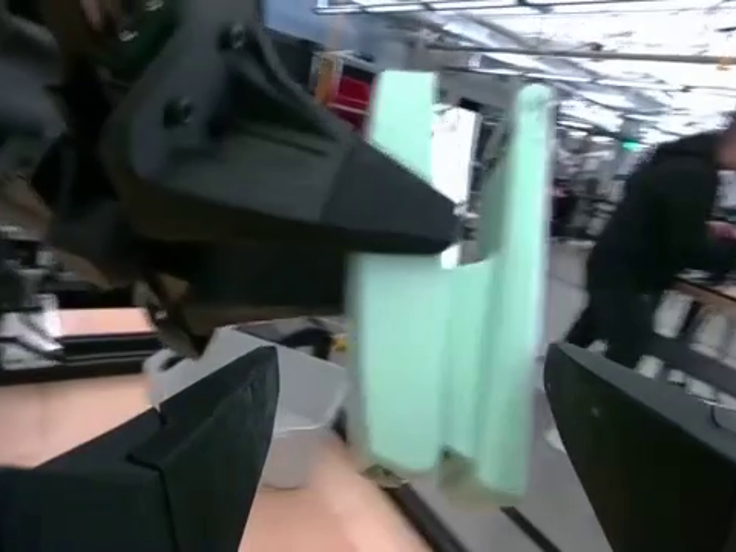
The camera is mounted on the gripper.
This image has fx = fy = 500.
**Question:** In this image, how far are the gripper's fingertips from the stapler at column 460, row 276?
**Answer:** approx 2.6 centimeters

